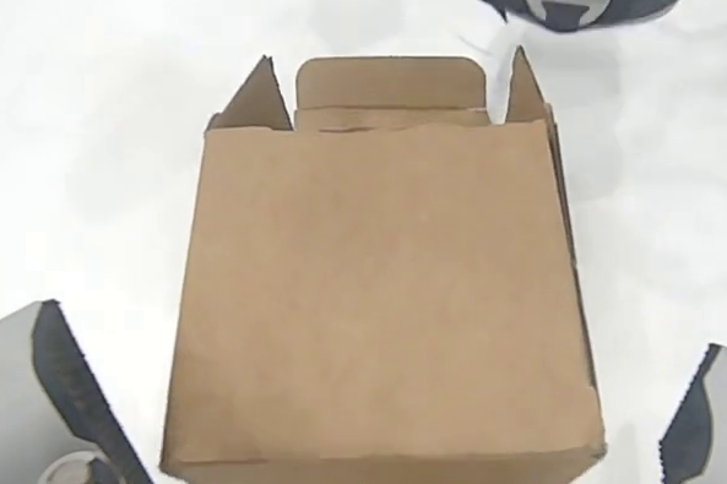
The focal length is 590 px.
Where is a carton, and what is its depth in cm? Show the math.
Position in the image: (389, 287)
Opposite edges: (181, 293), (578, 281)
Apparent size = √((578 − 181)² + (293 − 281)²) = 397 px
Real size ≈ 7.8 cm
Depth = focal length × real size / apparent size = 590 × 7.8 / 397 = 11.6 cm
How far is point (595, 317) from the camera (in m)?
0.202
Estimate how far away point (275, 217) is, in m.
0.122
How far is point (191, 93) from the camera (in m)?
0.251
